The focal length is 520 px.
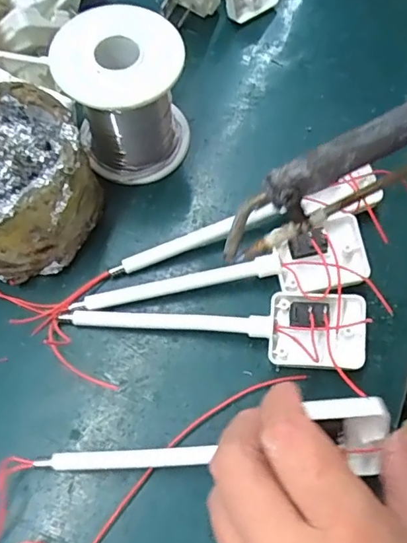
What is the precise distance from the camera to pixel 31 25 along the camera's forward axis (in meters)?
0.305

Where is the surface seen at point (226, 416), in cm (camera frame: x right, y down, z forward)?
(1.1, 7.3, 25.6)

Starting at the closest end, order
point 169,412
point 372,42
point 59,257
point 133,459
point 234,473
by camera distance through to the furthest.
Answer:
point 234,473 → point 133,459 → point 169,412 → point 59,257 → point 372,42

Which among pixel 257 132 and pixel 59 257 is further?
pixel 257 132

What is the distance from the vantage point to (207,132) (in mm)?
332

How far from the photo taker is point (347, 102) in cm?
34.0

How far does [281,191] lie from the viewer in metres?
0.174

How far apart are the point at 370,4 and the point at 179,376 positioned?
291 mm

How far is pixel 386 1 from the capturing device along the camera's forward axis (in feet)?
1.222

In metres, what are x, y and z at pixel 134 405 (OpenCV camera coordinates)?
(-0.035, 0.068, 0.261)

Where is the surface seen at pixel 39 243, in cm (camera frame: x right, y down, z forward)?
(-8.4, -1.4, 27.1)

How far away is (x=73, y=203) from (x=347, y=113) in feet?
0.597

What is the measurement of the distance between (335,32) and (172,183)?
0.526ft

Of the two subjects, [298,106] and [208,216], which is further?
[298,106]

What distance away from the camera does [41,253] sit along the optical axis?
0.281 m

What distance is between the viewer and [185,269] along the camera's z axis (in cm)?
29.2

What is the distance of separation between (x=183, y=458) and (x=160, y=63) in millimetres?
192

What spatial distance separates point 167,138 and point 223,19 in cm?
11.4

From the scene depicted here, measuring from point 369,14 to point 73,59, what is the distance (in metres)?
0.217

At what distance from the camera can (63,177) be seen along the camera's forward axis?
0.250 meters

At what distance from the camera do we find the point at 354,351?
0.834ft

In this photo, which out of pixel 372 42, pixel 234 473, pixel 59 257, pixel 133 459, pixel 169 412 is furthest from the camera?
pixel 372 42

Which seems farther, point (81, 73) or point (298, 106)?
point (298, 106)
